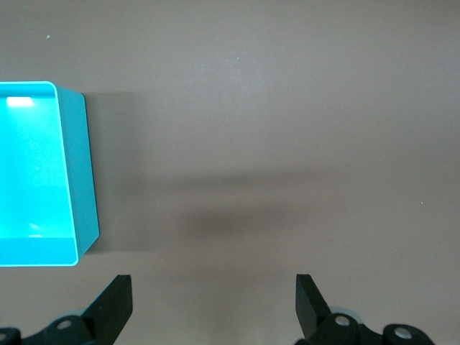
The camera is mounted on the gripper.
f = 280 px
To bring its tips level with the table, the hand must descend 0.407 m.
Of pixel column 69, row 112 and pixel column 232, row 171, pixel column 69, row 112 is higher.
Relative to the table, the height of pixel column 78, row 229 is 0.090 m.
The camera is 0.554 m above the table.
